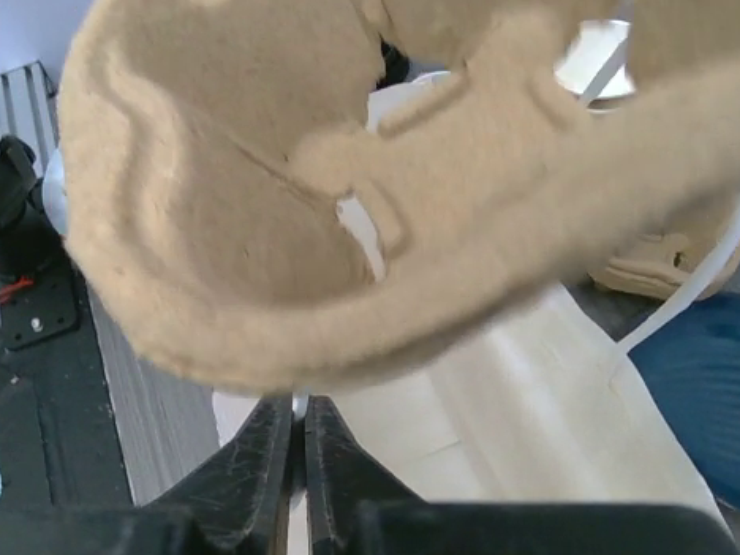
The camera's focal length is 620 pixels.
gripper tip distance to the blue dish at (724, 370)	40.5 centimeters
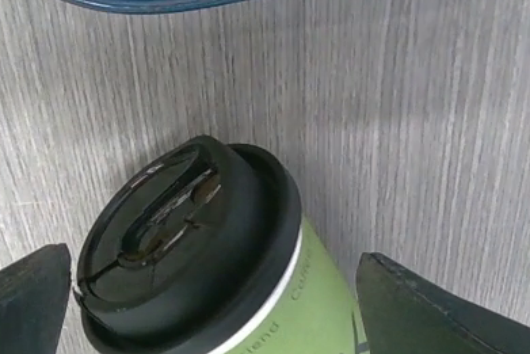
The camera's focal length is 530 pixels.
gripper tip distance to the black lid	0.8 centimeters
